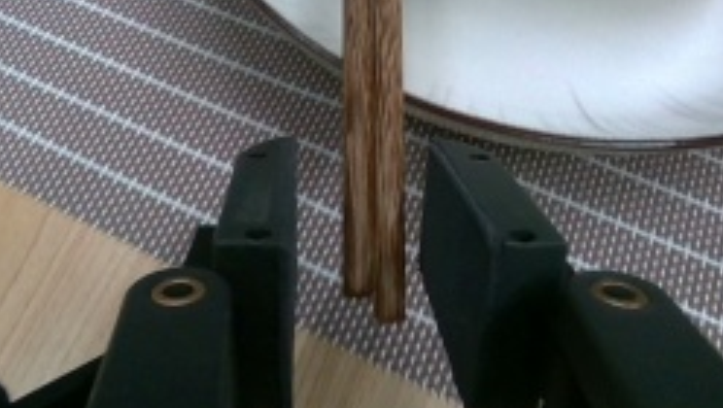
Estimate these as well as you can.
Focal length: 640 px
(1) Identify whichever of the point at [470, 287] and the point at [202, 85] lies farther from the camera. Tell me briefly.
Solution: Farther: the point at [202, 85]
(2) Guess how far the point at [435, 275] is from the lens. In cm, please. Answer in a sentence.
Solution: Its depth is about 9.6 cm.
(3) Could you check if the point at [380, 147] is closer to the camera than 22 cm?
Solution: Yep.
